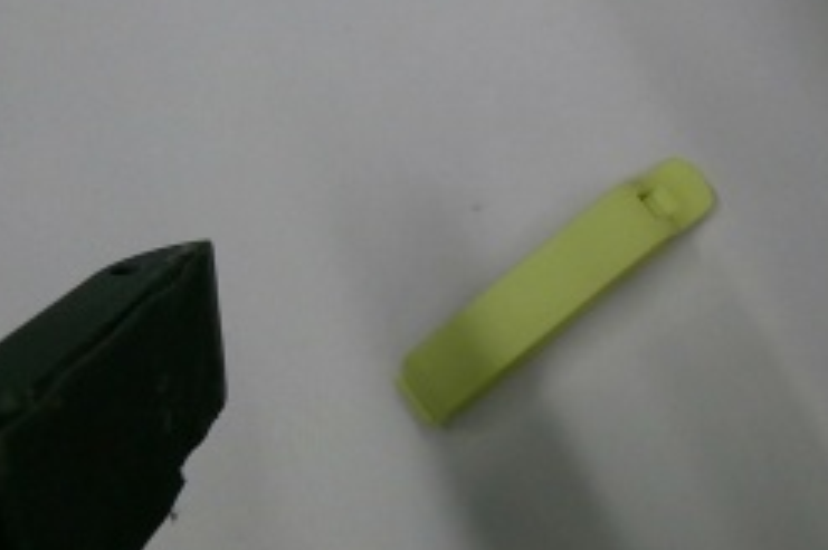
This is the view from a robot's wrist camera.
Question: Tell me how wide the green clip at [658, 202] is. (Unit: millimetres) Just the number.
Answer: 13

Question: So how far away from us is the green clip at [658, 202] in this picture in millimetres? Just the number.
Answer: 138

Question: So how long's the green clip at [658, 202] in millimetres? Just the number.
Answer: 70

